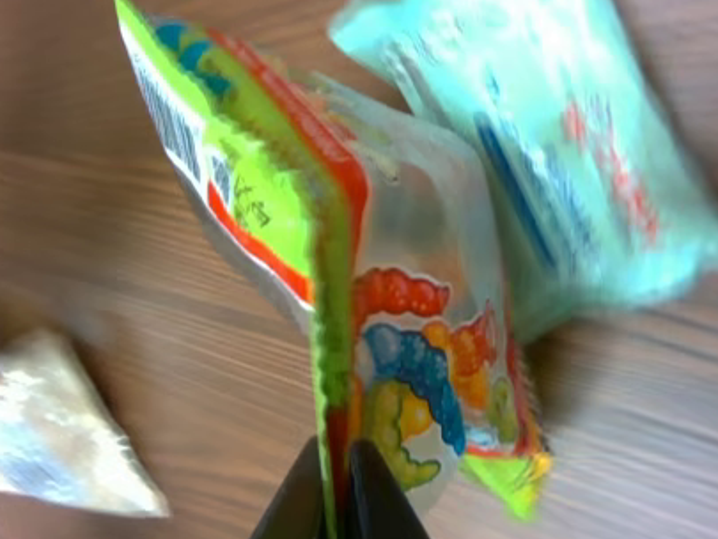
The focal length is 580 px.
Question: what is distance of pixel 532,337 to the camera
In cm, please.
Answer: 21.6 cm

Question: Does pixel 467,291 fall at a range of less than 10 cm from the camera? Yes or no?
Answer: no

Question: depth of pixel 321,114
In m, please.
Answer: 0.106 m

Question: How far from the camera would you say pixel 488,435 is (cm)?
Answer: 15.0 cm

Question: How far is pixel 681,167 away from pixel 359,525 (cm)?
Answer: 16.0 cm

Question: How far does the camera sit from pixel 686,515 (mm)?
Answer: 207 mm

